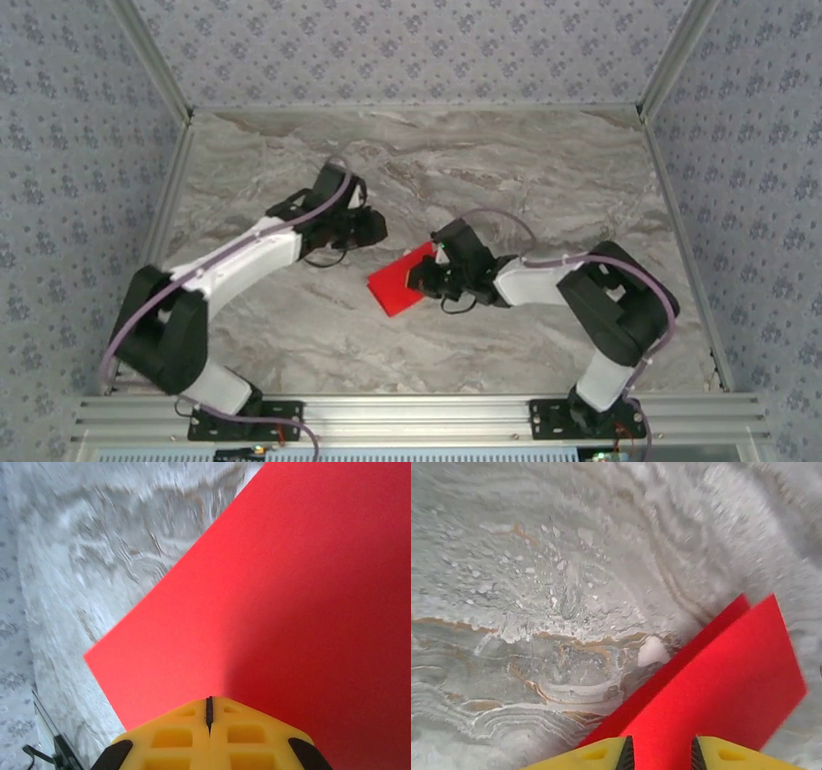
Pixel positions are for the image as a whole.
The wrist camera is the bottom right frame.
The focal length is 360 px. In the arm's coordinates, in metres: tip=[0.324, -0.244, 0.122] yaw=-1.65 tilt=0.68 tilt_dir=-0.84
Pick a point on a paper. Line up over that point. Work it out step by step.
Paper: pixel (726, 684)
Going straight down, the gripper lands at: (560, 691)
Gap right in the picture ≈ 0.098 m
Gap up in the picture ≈ -0.002 m
Picture right, in the arm's axes = (cos(yaw), sin(yaw)) = (cos(-1.65), sin(-1.65)) = (-0.079, -0.997)
Picture up, in the arm's axes = (-sin(yaw), cos(yaw)) = (0.997, -0.079)
Move = gap right * picture right + gap up * picture up = 0.098 * (-0.079, -0.997) + (-0.002) * (0.997, -0.079) = (-0.010, -0.098) m
Goal = tip + move = (0.324, -0.244) + (-0.010, -0.098) = (0.314, -0.342) m
Length of the move = sqrt((-0.010)^2 + (-0.098)^2) = 0.099 m
Already lined up (within 0.02 m)? 0.099 >= 0.02, so no
